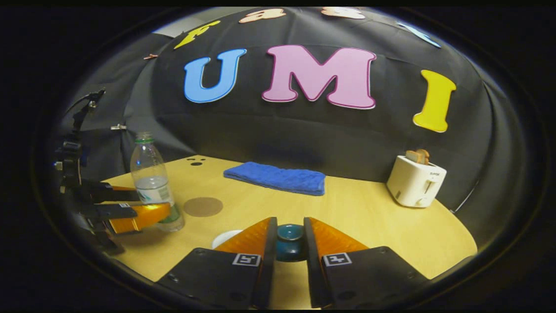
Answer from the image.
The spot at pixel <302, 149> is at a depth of 599 mm.
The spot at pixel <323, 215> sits 349 mm from the camera.
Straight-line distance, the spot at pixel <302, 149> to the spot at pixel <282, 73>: 341 mm.
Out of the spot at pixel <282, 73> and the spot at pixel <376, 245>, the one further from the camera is the spot at pixel <282, 73>.
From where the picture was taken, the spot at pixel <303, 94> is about 513 mm away.
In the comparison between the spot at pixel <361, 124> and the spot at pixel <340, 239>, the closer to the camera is the spot at pixel <340, 239>.
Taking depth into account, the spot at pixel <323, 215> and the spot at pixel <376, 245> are 157 mm apart.
